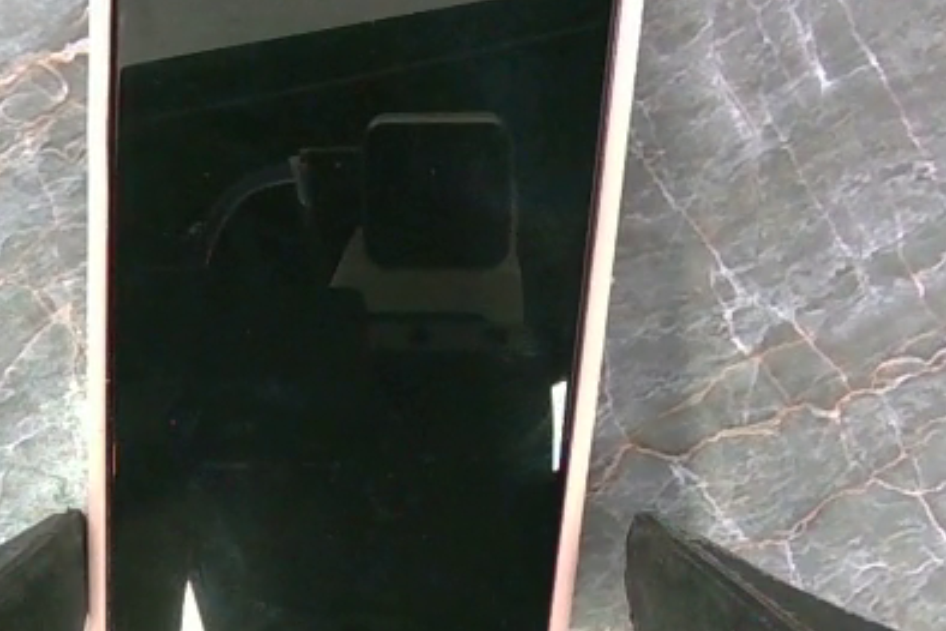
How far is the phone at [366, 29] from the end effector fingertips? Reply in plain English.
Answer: 3.0 inches in a straight line.
